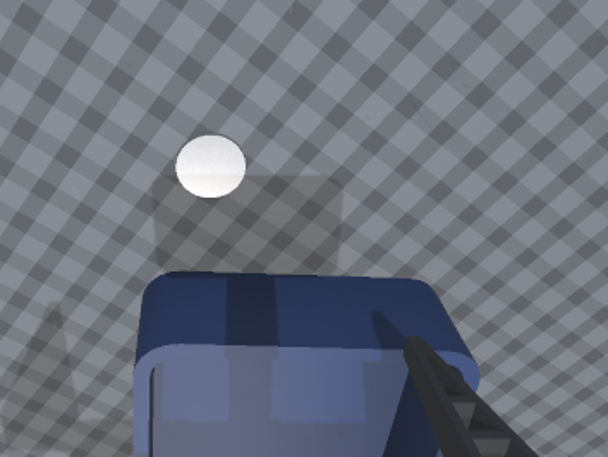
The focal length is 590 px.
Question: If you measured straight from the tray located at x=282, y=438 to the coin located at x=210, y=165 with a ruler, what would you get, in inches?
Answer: 5.5 inches

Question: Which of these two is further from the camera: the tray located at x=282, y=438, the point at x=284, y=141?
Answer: the tray located at x=282, y=438

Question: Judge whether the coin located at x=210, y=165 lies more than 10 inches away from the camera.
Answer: no

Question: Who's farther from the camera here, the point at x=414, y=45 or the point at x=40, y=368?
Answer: the point at x=40, y=368

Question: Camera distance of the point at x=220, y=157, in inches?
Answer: 7.5 inches

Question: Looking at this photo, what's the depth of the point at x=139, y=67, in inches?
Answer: 6.8 inches

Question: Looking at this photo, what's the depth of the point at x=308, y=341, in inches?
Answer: 7.7 inches

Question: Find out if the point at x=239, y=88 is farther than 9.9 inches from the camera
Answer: no

